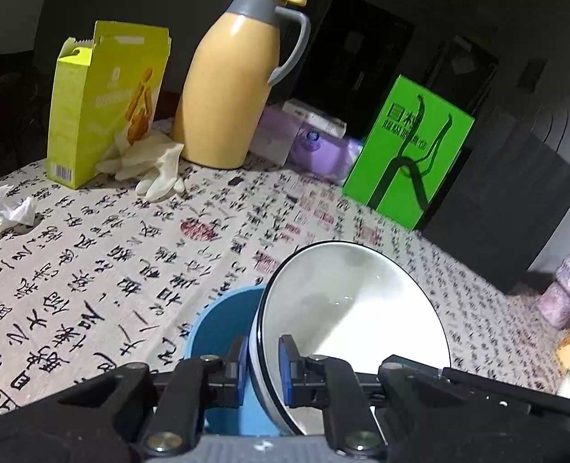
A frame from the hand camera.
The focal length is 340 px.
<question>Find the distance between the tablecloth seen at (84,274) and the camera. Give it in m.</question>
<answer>0.272 m</answer>
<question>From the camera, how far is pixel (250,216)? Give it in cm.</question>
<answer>47.7 cm</answer>
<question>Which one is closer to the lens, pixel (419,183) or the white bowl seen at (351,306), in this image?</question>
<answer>the white bowl seen at (351,306)</answer>
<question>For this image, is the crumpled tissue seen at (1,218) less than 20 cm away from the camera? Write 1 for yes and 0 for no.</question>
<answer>0</answer>
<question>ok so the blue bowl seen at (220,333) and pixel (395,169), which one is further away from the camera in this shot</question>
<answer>pixel (395,169)</answer>
